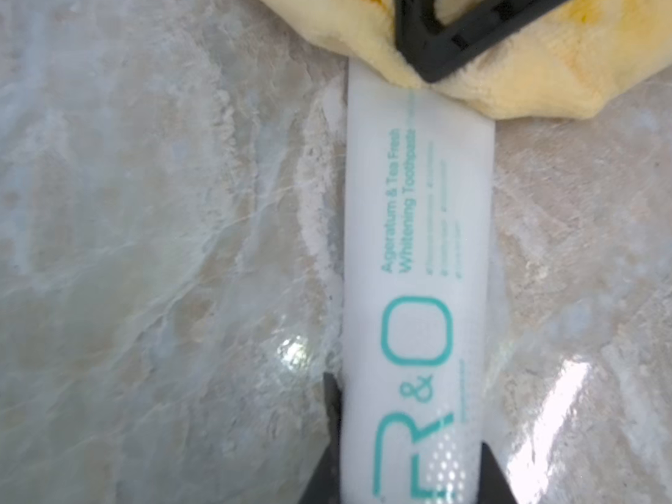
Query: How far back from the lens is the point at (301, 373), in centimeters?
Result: 11.0 cm
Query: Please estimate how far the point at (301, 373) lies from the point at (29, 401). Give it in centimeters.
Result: 6.3 cm
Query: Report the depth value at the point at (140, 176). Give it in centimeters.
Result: 12.6 cm
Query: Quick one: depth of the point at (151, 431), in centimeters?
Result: 11.0 cm
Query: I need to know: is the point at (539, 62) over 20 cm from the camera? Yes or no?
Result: No
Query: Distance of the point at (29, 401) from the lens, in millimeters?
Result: 114 mm
